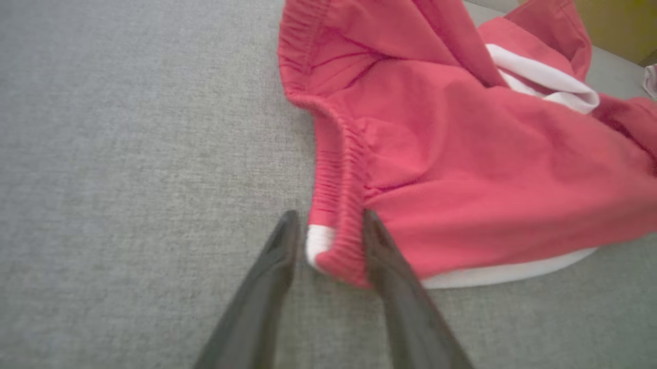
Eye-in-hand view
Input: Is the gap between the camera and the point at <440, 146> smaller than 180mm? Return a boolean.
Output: true
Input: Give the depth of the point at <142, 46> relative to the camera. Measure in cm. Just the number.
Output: 13.1
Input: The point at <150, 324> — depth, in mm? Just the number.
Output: 78
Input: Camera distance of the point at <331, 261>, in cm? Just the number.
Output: 8.7
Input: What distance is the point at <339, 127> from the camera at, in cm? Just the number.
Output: 10.6
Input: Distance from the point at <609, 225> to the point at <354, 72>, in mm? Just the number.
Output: 138
